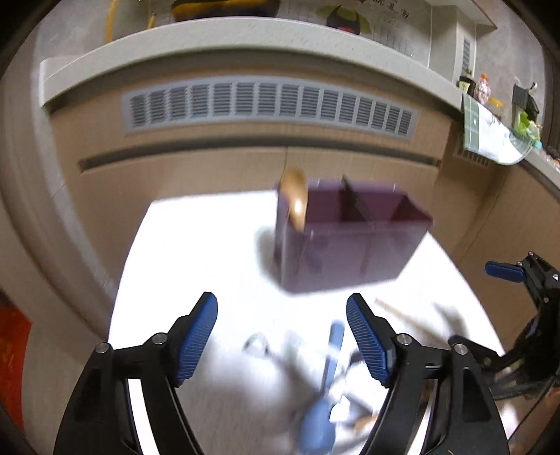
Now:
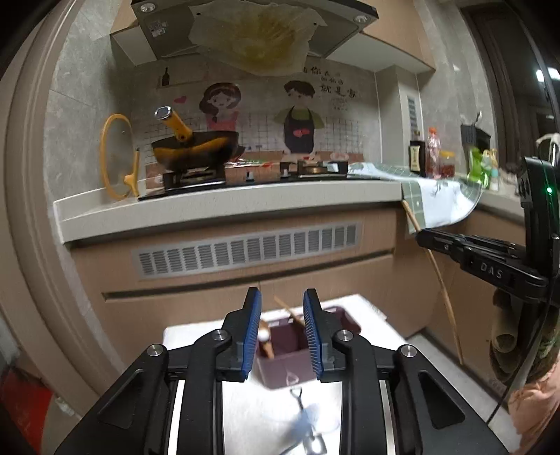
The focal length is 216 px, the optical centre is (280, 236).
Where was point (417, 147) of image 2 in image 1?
[467, 84]
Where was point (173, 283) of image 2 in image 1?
[170, 136]
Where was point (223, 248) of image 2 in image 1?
[248, 92]
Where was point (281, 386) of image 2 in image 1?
[309, 291]
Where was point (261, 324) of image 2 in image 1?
[297, 177]
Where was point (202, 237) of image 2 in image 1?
[221, 75]
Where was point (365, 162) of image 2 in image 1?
hidden
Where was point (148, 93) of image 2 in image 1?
out of view
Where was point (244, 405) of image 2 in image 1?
[246, 317]
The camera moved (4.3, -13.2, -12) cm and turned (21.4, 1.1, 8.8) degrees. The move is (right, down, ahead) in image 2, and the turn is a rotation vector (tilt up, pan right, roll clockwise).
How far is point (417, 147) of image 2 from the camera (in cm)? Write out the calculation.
In image 1: (467, 84)
Lens distortion: too large to triangulate
Estimated depth ~ 89.1 cm
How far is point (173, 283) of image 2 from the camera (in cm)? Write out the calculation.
In image 1: (170, 136)
Lens distortion: too large to triangulate
Estimated depth ~ 46.5 cm
